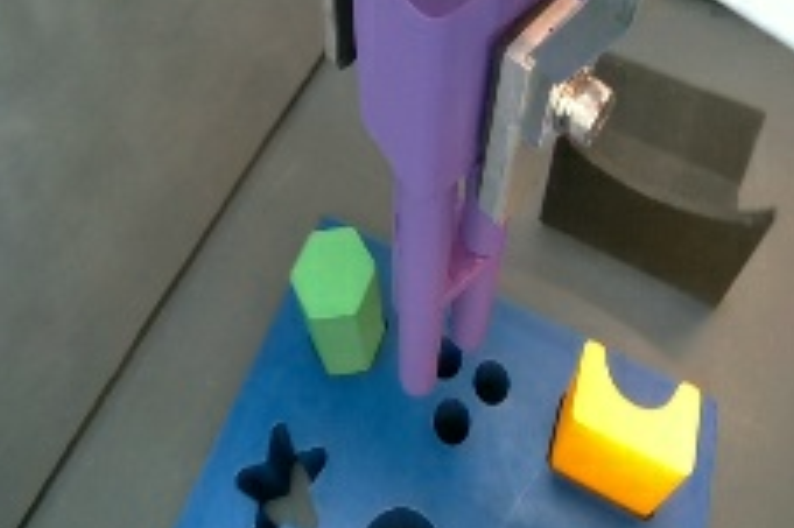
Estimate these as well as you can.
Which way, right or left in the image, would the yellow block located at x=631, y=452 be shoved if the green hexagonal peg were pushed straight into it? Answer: Right
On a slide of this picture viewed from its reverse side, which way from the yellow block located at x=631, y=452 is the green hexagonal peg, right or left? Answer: Right
